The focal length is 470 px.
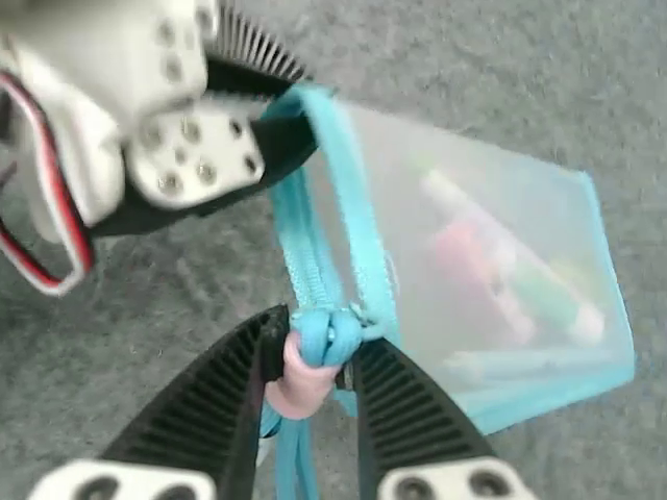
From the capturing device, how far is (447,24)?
30.7cm

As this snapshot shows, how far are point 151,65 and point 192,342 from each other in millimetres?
166

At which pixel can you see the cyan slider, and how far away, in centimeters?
(328, 328), 11.9 centimeters

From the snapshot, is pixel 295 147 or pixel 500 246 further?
pixel 500 246

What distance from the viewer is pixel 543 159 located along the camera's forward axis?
12.29 inches

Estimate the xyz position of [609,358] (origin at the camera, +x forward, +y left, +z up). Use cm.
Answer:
(29.8, -16.8, -6.8)

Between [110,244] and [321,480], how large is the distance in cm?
16.3

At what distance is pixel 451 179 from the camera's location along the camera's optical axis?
0.270 m

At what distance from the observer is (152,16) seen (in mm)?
104

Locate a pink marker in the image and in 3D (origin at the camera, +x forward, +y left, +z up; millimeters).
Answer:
(468, 259), at (261, -70, -5)

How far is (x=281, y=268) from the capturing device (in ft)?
0.839

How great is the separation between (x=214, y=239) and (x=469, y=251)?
0.140 metres

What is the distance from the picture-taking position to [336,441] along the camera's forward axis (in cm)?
25.1

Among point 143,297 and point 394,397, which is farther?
point 143,297

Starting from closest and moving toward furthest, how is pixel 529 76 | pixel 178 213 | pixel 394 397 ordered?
pixel 394 397 < pixel 178 213 < pixel 529 76

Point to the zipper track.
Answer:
(303, 234)

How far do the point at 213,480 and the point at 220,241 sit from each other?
0.183 metres

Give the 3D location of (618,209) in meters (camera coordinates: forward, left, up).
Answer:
(0.325, -0.189, 0.028)

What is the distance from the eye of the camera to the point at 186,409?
91 millimetres

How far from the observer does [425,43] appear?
0.300 meters
